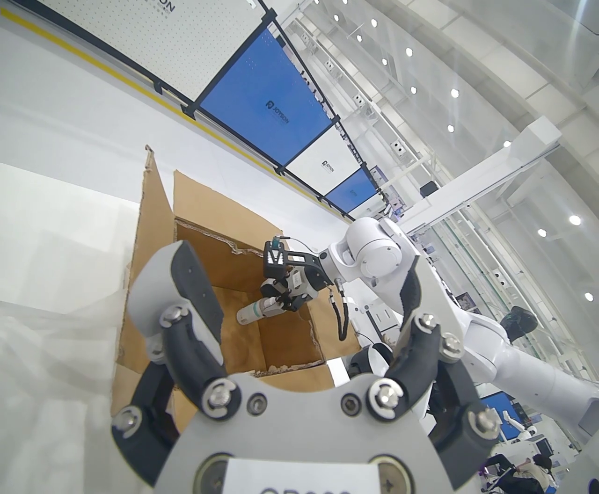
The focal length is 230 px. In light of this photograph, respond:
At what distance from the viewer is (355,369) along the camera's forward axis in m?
1.79

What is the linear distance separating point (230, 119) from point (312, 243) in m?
1.77

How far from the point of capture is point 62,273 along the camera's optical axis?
1.024ft

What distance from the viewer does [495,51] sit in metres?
3.92

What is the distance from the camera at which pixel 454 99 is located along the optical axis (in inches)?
196.46

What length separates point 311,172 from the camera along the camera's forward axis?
3648mm

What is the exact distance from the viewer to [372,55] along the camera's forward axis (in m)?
5.69

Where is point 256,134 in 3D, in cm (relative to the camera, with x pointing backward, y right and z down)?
(-267.3, -55.9, -136.2)

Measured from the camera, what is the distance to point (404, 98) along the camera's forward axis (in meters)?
5.98

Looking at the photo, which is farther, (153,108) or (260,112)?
(260,112)

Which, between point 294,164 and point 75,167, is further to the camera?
point 294,164

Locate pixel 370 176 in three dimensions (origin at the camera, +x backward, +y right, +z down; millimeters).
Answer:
(-4332, 1320, -1378)

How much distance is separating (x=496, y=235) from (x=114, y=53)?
25.751 ft

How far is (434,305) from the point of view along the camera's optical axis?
8.9cm

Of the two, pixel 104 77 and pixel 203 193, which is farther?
pixel 104 77

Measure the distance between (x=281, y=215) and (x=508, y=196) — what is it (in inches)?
246.73

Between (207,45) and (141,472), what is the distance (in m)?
2.55
